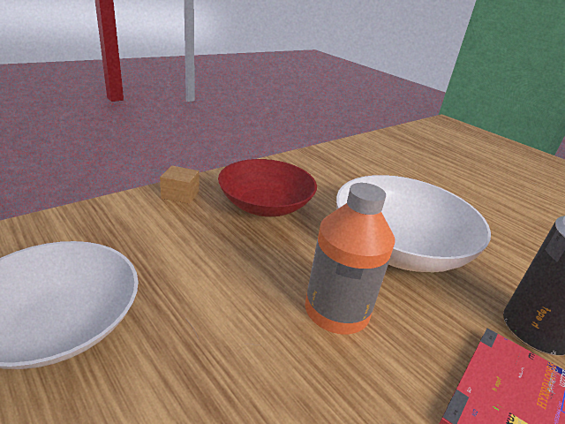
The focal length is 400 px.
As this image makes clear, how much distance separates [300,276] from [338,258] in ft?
0.365

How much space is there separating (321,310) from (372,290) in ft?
0.167

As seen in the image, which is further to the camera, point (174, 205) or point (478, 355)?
point (174, 205)

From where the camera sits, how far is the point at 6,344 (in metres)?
0.319

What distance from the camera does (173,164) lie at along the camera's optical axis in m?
2.457

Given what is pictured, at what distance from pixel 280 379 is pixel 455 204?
0.335m

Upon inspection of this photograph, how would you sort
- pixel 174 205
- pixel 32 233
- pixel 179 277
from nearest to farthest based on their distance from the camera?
pixel 179 277
pixel 32 233
pixel 174 205

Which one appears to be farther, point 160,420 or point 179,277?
point 179,277

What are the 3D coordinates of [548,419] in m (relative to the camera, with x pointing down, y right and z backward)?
(0.160, 0.206, -0.308)

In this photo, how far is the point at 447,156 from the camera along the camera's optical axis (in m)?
0.771

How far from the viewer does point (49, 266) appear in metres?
0.377

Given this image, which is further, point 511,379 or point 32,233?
point 32,233

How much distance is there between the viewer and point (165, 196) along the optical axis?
0.529 m

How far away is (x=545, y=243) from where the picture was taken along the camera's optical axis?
359 mm

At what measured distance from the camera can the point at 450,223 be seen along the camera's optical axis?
518mm

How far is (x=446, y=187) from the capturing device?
0.656 m

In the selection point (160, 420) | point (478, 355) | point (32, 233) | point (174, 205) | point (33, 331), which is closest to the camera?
point (160, 420)

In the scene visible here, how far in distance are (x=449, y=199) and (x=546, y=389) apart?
0.257m

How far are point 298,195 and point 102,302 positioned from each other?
0.287m

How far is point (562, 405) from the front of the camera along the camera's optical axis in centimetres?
31.9

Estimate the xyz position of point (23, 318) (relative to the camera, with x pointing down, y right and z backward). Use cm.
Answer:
(9.1, -22.2, -34.1)

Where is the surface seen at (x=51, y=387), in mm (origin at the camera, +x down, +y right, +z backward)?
(131, -172, -297)

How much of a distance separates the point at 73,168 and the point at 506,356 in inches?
95.01
